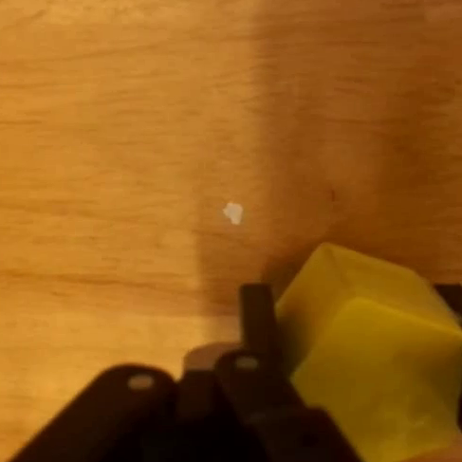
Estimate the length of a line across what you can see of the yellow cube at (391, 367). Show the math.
True span ~ 5.0 cm
Edges: (299, 271), (456, 435)
Span in pixels = sqrt((456 - 299)**2 + (435 - 271)**2) = 227 px
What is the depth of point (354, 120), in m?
0.171
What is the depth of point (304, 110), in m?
0.172
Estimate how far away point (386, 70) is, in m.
0.166
